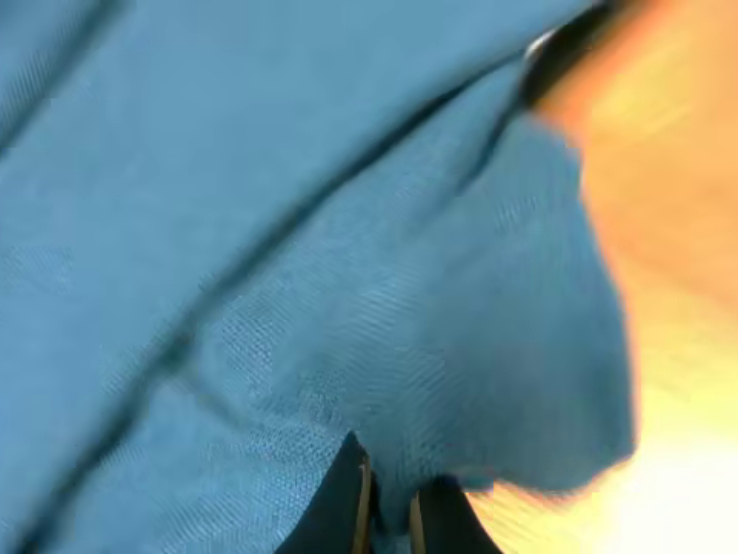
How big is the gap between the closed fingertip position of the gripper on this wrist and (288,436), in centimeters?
10.4

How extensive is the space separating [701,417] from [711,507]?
36mm

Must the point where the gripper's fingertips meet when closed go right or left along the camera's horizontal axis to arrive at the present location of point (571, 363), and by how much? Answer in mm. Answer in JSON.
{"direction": "right", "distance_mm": 78}

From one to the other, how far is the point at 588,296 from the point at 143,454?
0.612 feet

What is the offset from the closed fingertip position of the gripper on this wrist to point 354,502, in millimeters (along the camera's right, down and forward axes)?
(-6, -4, -29)

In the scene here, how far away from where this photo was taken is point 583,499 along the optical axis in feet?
0.63

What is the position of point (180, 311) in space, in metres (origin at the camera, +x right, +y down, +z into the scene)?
(-0.072, 0.013, 0.197)

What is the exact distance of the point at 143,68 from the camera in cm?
20.7

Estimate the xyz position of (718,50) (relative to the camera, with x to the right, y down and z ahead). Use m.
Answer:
(0.156, -0.101, 0.212)

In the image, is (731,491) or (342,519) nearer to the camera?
(342,519)

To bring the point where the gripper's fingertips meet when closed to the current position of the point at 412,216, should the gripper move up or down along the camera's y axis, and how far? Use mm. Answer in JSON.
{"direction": "up", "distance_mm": 58}

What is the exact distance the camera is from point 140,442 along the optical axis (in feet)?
0.64

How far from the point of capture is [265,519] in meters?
0.19

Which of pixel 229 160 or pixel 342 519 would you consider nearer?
pixel 342 519

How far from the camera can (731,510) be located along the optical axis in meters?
0.20

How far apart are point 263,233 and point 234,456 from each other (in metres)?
0.09

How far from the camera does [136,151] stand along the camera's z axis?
0.20 m

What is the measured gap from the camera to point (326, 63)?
20.6 cm

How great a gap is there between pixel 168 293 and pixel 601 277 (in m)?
0.17

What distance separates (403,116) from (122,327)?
0.452ft

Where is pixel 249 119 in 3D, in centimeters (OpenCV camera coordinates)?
(-4.8, -6.4, 20.6)

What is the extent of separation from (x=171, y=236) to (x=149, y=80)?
0.07 m

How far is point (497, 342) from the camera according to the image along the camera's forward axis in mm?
195

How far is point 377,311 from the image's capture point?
0.629ft

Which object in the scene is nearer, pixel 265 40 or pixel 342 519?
pixel 342 519
